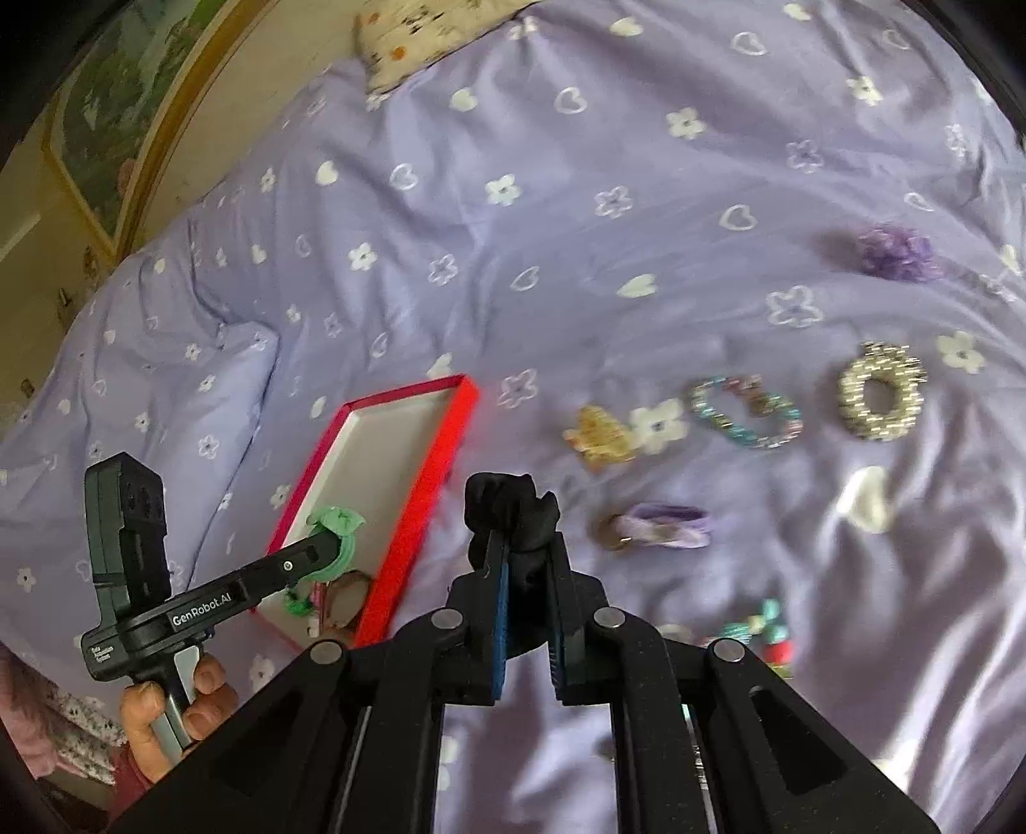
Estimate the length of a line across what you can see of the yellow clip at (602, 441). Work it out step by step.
Physical size ≈ 4.4 cm
Edges: (577, 412), (621, 462)
Size in the image = √((621 - 577)² + (462 - 412)²) = 67 px
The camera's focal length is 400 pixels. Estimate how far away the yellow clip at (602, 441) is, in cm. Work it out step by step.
Depth = focal length × physical size / size in the image = 400 × 4.4 / 67 = 26.3 cm
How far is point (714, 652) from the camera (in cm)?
6.1
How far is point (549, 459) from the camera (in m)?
0.283
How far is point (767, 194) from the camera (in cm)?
29.4
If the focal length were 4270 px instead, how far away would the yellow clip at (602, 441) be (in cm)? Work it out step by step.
Depth = focal length × physical size / size in the image = 4270 × 4.4 / 67 = 280.4 cm
